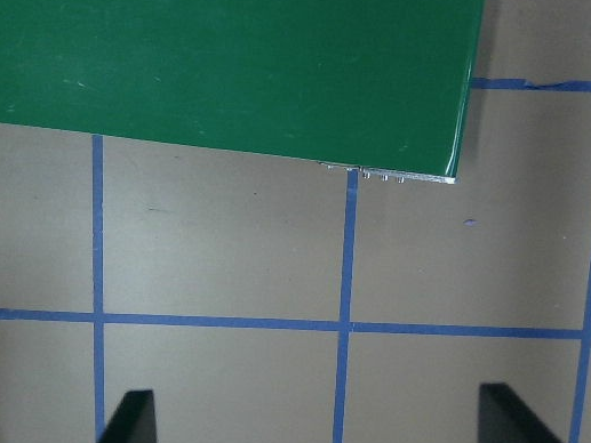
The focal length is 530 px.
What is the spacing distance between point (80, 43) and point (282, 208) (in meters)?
0.229

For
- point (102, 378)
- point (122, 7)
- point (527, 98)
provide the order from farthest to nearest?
point (102, 378)
point (527, 98)
point (122, 7)

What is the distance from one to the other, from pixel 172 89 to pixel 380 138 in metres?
0.174

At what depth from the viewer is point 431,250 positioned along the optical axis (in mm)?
521

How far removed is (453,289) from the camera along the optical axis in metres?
0.528

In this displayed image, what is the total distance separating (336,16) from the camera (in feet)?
1.360

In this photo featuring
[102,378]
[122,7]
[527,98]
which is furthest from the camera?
[102,378]

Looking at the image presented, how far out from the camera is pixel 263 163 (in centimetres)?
50.3

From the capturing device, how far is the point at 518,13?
0.483m

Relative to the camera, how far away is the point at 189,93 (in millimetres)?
423

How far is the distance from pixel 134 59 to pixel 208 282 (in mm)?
223

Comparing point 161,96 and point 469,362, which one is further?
point 469,362

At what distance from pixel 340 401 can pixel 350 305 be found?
102mm

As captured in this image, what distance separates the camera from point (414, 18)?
41.6 cm

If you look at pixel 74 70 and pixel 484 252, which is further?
pixel 484 252

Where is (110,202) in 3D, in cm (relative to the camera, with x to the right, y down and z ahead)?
(-18.0, -1.8, 50.8)

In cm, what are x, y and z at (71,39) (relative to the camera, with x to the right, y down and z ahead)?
(-18.2, -14.8, 41.7)

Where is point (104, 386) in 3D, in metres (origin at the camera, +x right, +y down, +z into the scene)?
(-0.195, 0.169, 0.541)

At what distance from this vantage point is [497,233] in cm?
51.9

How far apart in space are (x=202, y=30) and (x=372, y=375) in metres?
0.366

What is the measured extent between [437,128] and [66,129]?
303mm

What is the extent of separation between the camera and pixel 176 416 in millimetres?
548
